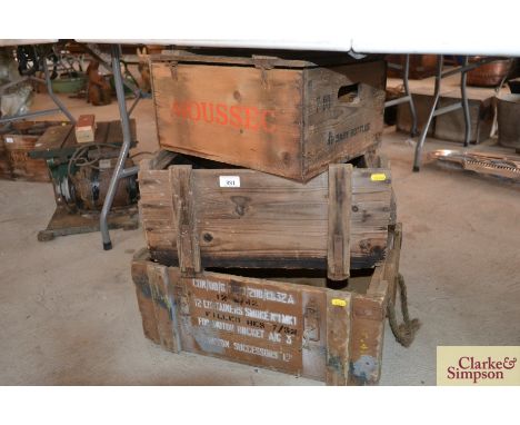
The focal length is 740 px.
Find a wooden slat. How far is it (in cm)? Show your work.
Location: (339, 221)
Edges: (338, 279), (340, 164)
Span in the image = √((340 − 338)² + (279 − 164)²) = 115 px
Actual span ≈ 27.3 cm
Depth = focal length × actual span ÷ span in the image = 740 × 27.3 ÷ 115 = 175.7 cm
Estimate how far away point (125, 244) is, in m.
2.672
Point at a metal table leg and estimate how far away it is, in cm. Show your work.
Location: (121, 154)
Edges: (108, 249), (119, 47)
Span in the image = √((119 − 108)² + (249 − 47)²) = 202 px
Actual span ≈ 70.2 cm
Depth = focal length × actual span ÷ span in the image = 740 × 70.2 ÷ 202 = 257.2 cm
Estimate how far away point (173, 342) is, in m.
1.982
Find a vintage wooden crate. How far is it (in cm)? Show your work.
Location: (272, 316)
Edges: (139, 305), (383, 327)
Span in the image = √((383 − 139)² + (327 − 305)²) = 245 px
Actual span ≈ 61.7 cm
Depth = focal length × actual span ÷ span in the image = 740 × 61.7 ÷ 245 = 186.4 cm
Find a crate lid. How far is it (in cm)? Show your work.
Location: (259, 58)
Edges: (150, 56), (377, 58)
Span in the image = √((377 − 150)² + (58 − 56)²) = 227 px
Actual span ≈ 51.8 cm
Depth = focal length × actual span ÷ span in the image = 740 × 51.8 ÷ 227 = 168.9 cm
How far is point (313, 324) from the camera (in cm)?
181.1
